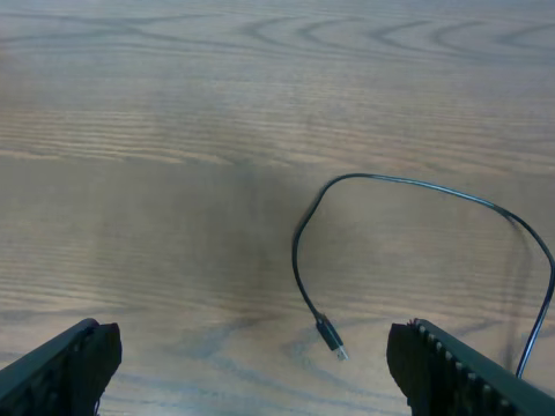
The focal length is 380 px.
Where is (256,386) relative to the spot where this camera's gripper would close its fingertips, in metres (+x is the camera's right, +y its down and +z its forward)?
(-0.014, 0.137, 0.262)

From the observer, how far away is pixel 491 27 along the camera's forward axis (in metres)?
0.604

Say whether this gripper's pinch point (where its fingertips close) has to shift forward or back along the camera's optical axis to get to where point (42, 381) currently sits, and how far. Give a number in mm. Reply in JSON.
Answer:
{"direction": "back", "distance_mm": 29}

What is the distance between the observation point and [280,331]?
0.381 meters

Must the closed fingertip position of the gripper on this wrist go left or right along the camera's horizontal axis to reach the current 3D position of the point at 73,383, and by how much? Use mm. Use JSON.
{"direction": "left", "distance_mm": 38}

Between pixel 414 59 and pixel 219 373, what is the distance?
1.653ft

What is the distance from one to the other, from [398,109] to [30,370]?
52.8cm

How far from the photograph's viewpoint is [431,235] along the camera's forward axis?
0.437 meters

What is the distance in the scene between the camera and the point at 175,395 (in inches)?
13.75

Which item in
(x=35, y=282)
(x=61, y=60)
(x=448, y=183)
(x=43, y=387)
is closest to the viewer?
(x=43, y=387)

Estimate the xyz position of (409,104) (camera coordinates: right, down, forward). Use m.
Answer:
(0.181, -0.142, 0.525)

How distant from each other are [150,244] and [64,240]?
0.329 feet

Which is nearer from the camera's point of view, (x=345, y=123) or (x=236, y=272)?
(x=236, y=272)

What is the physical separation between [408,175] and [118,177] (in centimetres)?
35.9

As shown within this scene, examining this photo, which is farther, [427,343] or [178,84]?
[178,84]

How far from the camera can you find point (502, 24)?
607 millimetres

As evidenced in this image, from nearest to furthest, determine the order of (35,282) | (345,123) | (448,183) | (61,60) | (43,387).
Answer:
(43,387), (35,282), (448,183), (345,123), (61,60)

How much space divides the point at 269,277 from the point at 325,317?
0.230ft

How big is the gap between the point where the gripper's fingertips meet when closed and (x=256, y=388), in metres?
0.295

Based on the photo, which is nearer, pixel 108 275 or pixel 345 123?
pixel 108 275

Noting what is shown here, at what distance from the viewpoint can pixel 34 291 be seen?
386 millimetres

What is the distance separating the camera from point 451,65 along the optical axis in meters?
0.563

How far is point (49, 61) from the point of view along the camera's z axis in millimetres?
541

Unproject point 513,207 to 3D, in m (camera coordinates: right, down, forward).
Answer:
(0.279, -0.001, 0.458)

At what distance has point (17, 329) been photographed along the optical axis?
0.368 metres

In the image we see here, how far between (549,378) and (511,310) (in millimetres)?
67

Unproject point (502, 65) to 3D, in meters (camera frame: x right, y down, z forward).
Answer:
(0.329, -0.210, 0.566)
